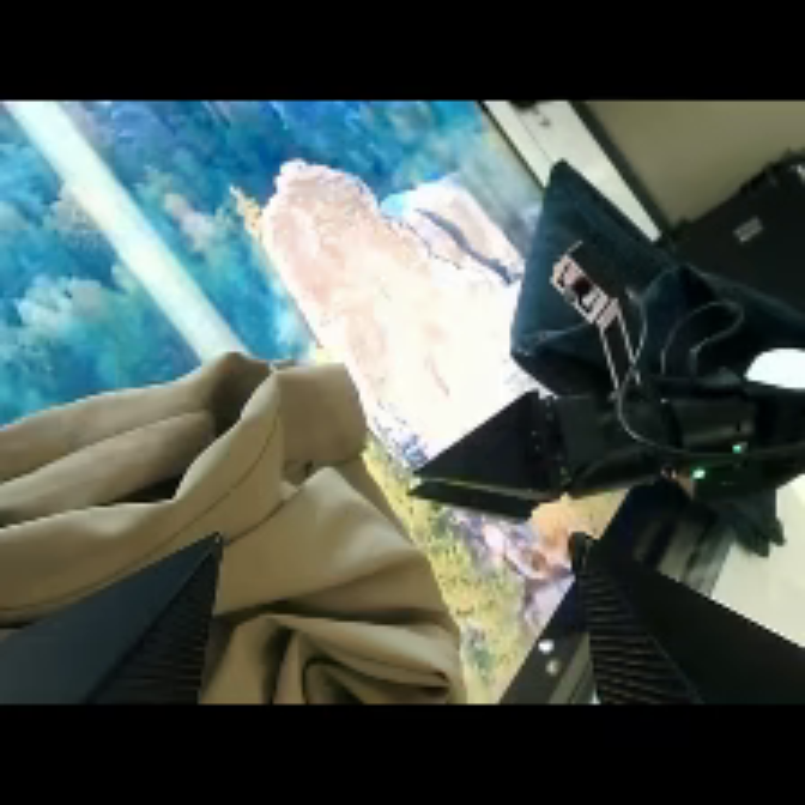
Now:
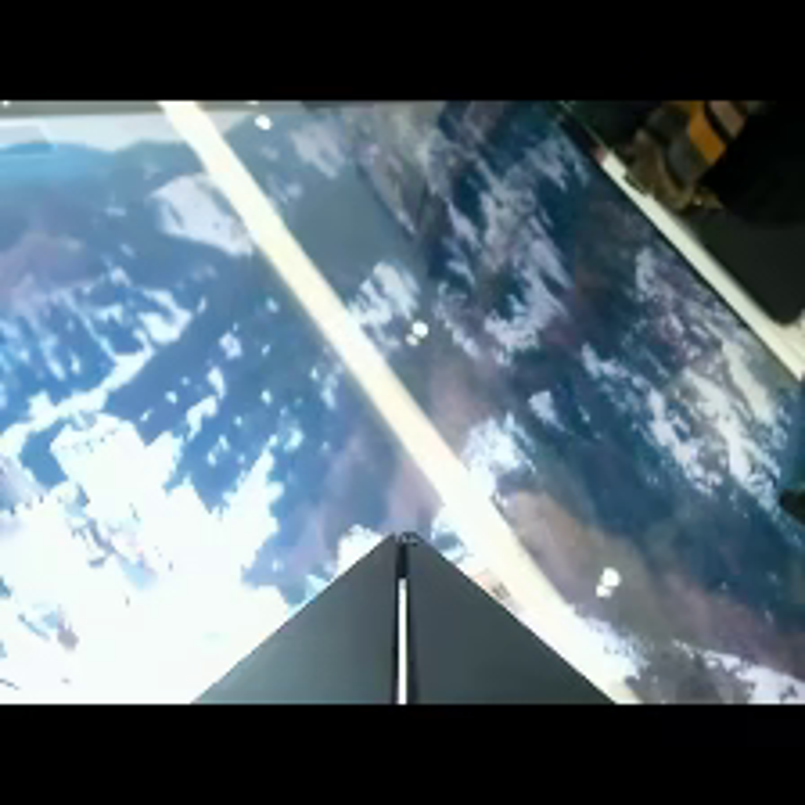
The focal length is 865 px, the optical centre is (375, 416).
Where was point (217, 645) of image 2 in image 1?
out of view
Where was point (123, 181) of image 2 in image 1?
out of view
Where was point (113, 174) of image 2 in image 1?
out of view
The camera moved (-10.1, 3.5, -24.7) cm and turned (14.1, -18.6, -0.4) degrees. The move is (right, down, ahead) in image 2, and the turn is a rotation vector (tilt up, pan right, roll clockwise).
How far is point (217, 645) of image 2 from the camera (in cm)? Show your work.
Same point in image 1: out of view, so can't triangulate
Estimated depth ≈ 53.9 cm
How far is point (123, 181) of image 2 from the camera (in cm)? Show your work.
Same point in image 1: out of view, so can't triangulate
Estimated depth ≈ 76.9 cm
